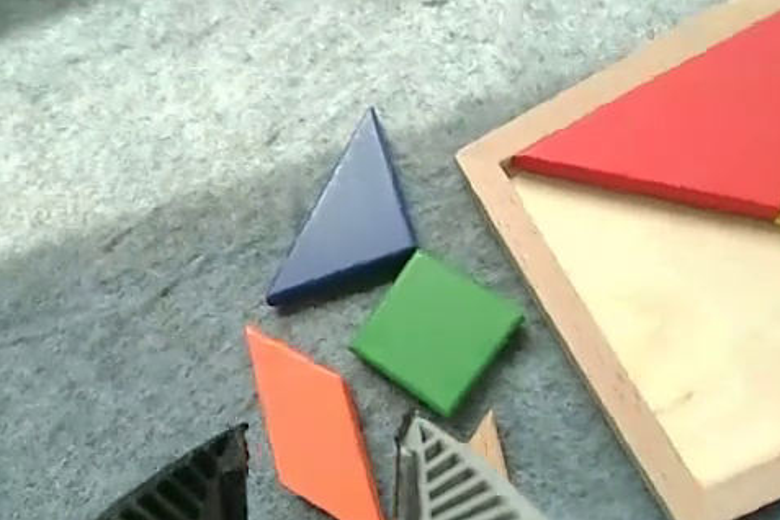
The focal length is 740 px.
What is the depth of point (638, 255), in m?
0.200
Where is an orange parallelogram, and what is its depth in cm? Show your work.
Pixel: (318, 432)
Opposite edges: (270, 447), (360, 424)
Size in pixels = √((360 − 270)² + (447 − 424)²) = 93 px
True size ≈ 2.7 cm
Depth = focal length × true size ÷ size in pixels = 740 × 2.7 ÷ 93 = 21.5 cm
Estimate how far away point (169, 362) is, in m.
0.235
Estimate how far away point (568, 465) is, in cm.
19.9
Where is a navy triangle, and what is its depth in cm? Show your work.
Pixel: (345, 216)
Opposite edges: (316, 203), (411, 255)
Size in pixels = √((411 − 316)² + (255 − 203)²) = 108 px
True size ≈ 3.2 cm
Depth = focal length × true size ÷ size in pixels = 740 × 3.2 ÷ 108 = 21.9 cm
